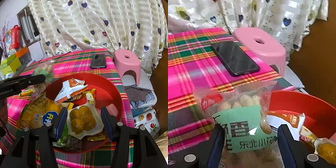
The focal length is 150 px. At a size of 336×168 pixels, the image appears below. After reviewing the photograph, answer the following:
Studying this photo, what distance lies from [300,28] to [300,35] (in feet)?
0.168

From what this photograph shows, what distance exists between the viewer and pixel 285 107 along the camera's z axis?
0.889ft

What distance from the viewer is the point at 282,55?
0.614 m

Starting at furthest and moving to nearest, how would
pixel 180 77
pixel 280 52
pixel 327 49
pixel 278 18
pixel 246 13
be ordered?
pixel 327 49, pixel 278 18, pixel 246 13, pixel 280 52, pixel 180 77

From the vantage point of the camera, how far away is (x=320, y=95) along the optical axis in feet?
3.260

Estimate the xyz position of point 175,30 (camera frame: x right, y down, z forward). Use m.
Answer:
(-0.288, -0.206, 0.513)

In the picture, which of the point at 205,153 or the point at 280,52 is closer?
the point at 205,153

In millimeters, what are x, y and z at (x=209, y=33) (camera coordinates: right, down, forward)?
(-152, -183, 519)

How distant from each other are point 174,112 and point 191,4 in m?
0.466

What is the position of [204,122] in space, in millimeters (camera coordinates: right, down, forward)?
(-78, 62, 239)

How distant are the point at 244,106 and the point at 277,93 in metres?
0.147

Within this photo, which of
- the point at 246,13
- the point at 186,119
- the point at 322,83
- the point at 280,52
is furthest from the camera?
the point at 322,83

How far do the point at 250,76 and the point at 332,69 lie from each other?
0.721 meters

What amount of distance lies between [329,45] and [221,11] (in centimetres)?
64.6

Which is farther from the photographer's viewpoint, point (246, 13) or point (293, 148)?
point (246, 13)

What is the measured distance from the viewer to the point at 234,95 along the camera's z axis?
12.0 centimetres

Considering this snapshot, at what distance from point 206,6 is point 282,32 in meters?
0.436

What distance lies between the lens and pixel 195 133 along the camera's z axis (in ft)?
0.716

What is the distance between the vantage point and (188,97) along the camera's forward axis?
0.272 meters

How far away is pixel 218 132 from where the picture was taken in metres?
0.101

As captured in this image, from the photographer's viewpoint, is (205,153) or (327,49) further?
(327,49)

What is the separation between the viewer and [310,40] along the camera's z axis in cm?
93.1

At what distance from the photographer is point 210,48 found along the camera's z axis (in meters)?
0.433
